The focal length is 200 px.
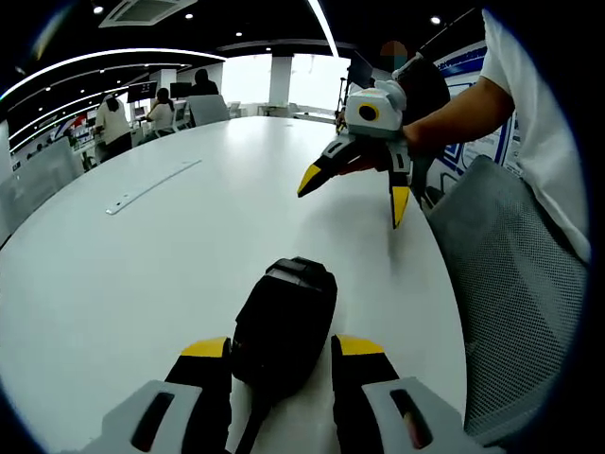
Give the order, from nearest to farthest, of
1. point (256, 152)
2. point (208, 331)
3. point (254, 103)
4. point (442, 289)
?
point (208, 331) < point (442, 289) < point (256, 152) < point (254, 103)

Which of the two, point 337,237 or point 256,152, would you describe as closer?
point 337,237

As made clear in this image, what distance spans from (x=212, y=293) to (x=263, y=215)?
149 millimetres

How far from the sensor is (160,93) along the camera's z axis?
202.1cm

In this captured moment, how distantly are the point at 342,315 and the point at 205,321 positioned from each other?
0.418ft

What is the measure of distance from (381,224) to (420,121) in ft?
0.678

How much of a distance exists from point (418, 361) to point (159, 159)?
2.528ft

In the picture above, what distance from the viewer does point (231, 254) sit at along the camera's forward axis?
22.6cm

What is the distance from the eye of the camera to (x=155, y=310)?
15.4 cm

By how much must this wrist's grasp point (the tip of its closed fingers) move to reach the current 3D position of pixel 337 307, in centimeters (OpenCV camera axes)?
(4.1, 0.7, 6.8)

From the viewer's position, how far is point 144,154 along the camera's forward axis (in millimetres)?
580

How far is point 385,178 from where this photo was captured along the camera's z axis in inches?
20.09

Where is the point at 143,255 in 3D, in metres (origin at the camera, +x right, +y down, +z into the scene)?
(-0.190, 0.020, 0.204)

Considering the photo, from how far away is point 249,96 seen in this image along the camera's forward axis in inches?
191.38

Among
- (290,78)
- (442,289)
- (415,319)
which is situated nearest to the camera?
(415,319)

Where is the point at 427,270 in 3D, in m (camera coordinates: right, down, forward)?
(0.192, 0.043, 0.233)

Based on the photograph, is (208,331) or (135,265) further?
(135,265)

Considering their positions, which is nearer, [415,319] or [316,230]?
[415,319]

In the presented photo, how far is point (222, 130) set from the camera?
3.050 ft

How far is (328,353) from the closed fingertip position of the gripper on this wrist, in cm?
5.5

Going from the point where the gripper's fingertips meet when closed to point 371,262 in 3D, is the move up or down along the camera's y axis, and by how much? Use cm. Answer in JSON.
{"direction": "up", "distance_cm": 3.0}

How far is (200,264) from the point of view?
209 mm

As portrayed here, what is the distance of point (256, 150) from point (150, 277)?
51.1cm

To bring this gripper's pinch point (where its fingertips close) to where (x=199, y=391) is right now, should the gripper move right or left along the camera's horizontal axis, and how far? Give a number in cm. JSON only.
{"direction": "left", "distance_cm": 3.8}

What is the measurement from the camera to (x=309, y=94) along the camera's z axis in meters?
4.541

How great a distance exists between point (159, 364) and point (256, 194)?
0.982ft

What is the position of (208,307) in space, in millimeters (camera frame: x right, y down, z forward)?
(-78, 63, 169)
